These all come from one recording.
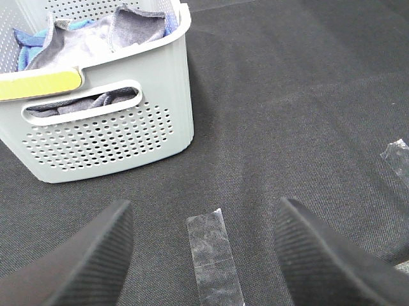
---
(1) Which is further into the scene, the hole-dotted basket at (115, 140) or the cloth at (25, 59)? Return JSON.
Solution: {"estimate": "cloth"}
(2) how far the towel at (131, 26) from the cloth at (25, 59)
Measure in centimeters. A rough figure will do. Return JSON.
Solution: {"estimate_cm": 17}
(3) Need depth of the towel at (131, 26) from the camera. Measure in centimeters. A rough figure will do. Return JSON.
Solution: {"estimate_cm": 51}
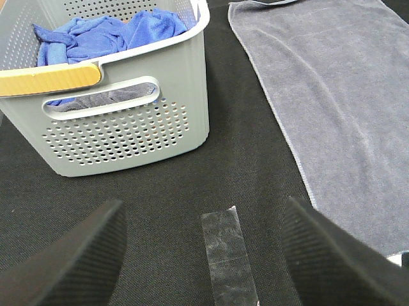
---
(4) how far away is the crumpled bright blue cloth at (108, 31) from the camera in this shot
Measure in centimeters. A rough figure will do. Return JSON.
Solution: {"estimate_cm": 53}
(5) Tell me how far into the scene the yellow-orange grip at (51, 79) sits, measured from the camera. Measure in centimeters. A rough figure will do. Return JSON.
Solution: {"estimate_cm": 29}
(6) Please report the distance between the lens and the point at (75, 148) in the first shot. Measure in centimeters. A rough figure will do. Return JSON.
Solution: {"estimate_cm": 38}
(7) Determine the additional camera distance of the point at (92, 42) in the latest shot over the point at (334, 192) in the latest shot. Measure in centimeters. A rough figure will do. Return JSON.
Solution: {"estimate_cm": 13}
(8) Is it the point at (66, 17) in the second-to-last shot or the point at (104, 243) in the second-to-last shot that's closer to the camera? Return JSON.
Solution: {"estimate": "point at (104, 243) in the second-to-last shot"}
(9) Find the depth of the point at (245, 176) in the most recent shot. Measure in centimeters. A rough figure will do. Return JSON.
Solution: {"estimate_cm": 42}
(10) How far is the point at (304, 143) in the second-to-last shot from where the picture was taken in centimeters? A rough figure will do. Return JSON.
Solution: {"estimate_cm": 45}
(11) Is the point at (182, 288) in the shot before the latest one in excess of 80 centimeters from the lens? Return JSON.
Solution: {"estimate": false}
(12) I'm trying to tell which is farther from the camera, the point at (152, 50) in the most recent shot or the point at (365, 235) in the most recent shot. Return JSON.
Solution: {"estimate": "point at (365, 235) in the most recent shot"}
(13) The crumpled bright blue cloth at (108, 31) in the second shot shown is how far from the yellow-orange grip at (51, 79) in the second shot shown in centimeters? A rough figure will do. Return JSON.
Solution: {"estimate_cm": 27}
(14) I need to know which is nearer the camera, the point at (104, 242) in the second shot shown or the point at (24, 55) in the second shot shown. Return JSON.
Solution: {"estimate": "point at (104, 242) in the second shot shown"}
